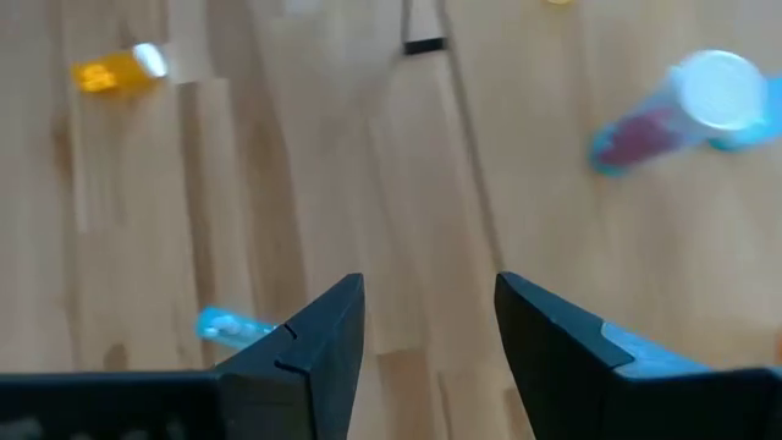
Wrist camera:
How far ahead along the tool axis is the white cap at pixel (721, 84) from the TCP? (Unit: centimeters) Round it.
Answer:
Around 3cm.
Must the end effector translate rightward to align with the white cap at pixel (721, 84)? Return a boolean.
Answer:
True
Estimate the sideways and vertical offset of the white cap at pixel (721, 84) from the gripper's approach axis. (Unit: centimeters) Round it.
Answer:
Right 9cm and up 5cm.
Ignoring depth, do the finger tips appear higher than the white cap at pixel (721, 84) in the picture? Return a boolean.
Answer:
False.
